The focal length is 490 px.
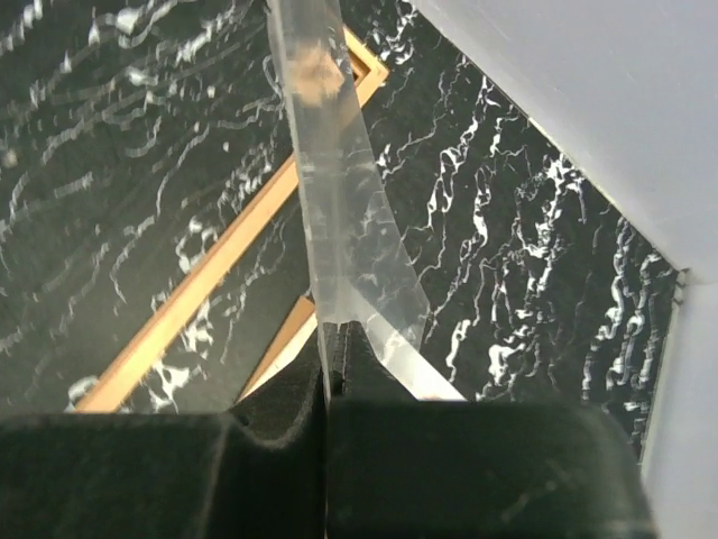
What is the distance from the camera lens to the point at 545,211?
1.859 ft

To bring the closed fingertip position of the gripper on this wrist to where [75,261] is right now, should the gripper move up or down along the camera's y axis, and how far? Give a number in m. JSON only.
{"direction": "up", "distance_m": 0.025}

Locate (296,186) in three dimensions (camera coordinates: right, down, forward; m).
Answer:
(-0.053, -0.071, 0.419)

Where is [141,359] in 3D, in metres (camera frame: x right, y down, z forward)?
(-0.141, 0.059, 0.316)

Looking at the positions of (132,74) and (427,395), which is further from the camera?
(427,395)

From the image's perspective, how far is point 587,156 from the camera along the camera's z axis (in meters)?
0.614

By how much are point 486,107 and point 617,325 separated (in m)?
0.305

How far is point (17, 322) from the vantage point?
0.305 meters

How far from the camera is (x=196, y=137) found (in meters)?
0.387

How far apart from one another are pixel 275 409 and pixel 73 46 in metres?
0.389

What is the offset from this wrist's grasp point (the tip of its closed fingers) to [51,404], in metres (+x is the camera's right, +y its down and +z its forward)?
(-0.187, 0.066, 0.155)

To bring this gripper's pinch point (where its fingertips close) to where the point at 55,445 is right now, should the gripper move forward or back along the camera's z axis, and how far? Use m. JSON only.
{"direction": "back", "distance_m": 0.117}

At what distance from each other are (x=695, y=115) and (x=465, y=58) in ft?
0.846

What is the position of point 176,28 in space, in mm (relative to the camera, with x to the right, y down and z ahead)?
(-150, -198, 400)

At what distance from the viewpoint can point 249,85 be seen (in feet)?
1.379

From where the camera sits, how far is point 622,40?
1.631 ft

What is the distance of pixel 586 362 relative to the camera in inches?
21.38

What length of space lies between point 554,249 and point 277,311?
13.48 inches

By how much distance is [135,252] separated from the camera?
0.347 meters

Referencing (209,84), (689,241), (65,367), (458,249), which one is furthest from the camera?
(689,241)

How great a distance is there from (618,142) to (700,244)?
19.9 centimetres

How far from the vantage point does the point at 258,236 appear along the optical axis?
394mm

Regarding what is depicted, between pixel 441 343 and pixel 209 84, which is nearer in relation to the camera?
pixel 209 84

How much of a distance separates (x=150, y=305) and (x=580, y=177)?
52.6cm

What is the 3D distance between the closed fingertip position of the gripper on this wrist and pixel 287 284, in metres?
0.253

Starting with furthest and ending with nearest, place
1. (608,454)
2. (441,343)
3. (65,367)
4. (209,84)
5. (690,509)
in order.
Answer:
(690,509), (441,343), (209,84), (65,367), (608,454)

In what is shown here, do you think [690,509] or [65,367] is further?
[690,509]
